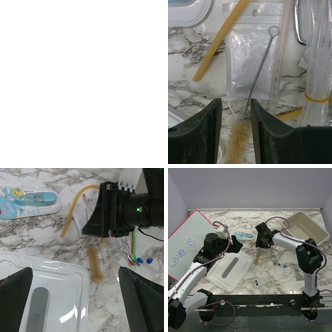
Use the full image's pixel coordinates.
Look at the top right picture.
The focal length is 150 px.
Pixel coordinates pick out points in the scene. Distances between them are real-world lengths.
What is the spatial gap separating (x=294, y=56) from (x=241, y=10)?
0.067 m

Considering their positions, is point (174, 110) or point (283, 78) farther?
point (174, 110)

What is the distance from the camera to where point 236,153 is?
0.209 m

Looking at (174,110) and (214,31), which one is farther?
(174,110)

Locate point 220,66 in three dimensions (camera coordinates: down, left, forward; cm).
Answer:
(-1.8, 3.4, 16.8)

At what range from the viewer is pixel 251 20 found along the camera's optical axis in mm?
142

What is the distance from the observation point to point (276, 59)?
0.152 meters

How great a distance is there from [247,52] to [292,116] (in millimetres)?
88

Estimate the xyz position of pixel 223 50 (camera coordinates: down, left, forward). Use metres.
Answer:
(-0.034, 0.029, 0.160)

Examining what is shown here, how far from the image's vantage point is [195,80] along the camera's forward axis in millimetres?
181

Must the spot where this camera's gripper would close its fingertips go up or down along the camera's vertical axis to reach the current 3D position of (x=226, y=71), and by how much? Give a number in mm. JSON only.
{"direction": "up", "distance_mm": 31}

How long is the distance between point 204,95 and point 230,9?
0.353ft

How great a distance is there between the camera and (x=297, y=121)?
17.4 cm

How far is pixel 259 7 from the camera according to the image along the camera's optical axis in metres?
0.137

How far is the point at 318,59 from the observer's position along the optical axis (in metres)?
0.143

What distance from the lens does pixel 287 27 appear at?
0.139m

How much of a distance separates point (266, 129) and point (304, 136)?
1.61 inches

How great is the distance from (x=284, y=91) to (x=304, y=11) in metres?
0.080

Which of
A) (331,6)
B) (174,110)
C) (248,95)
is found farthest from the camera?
(174,110)

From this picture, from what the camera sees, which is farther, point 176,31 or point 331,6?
point 176,31

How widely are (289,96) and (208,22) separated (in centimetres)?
11.7

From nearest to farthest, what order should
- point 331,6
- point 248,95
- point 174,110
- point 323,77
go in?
1. point 331,6
2. point 323,77
3. point 248,95
4. point 174,110

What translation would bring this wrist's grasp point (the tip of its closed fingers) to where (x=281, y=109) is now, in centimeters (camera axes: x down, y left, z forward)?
(1.2, -5.1, 2.4)

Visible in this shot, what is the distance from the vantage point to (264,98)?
0.562ft

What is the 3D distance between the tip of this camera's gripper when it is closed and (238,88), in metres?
0.028

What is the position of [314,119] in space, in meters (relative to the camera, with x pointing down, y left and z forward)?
(0.040, -0.069, 0.162)

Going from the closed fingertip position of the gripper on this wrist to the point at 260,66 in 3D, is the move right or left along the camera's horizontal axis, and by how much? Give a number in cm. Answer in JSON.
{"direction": "right", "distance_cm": 2.5}
